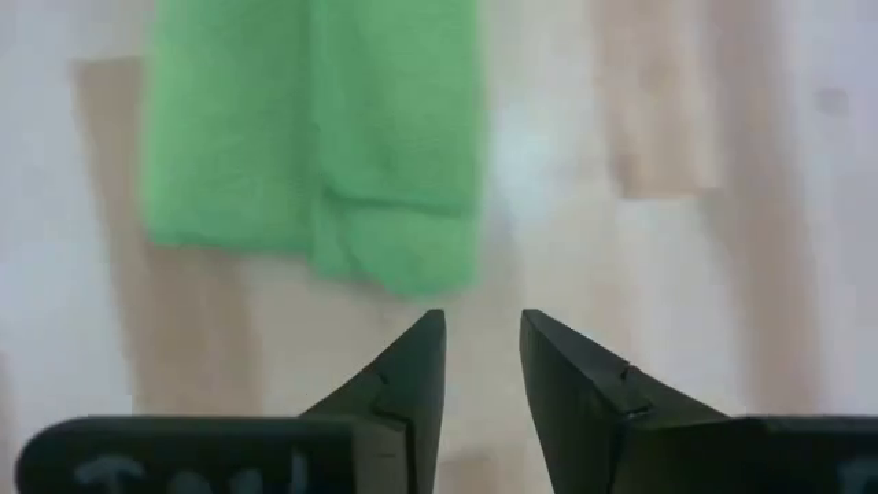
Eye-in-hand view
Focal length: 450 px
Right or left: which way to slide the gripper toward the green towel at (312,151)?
Left.
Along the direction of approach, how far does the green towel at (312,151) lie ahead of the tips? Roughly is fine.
6 centimetres more.
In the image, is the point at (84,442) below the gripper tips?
Yes.
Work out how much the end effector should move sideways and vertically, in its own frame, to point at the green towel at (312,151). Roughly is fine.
Move the gripper 5 centimetres to the left and 3 centimetres up.
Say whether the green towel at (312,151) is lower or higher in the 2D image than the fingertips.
The green towel at (312,151) is higher in the 2D image.
